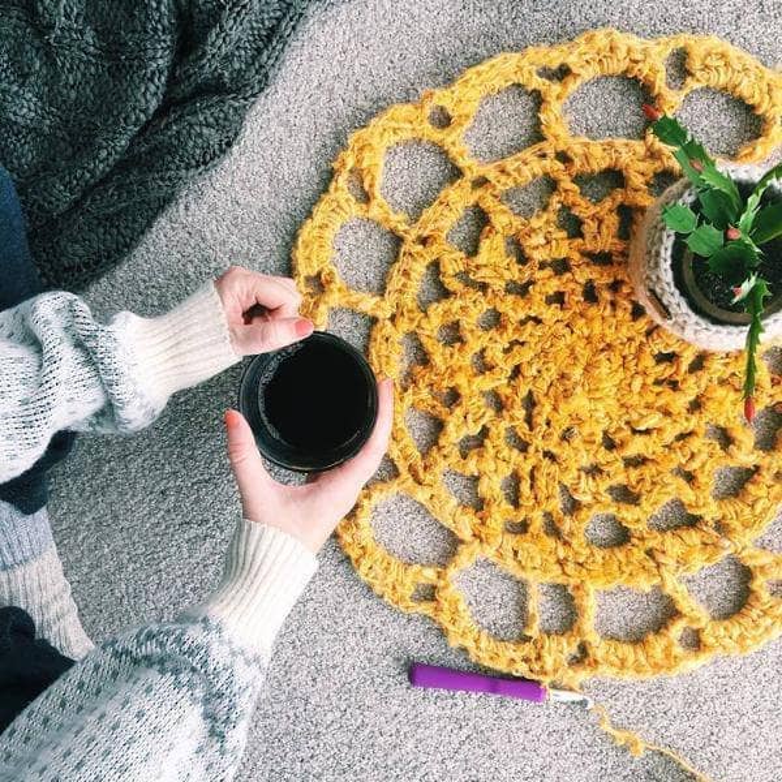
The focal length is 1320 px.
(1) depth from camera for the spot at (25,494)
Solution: 92.8 cm
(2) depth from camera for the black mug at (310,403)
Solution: 87.7 cm
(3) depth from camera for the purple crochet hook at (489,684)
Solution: 94.8 cm
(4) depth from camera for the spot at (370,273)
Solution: 95.5 cm
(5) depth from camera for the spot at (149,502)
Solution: 97.4 cm
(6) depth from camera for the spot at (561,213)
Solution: 94.1 cm
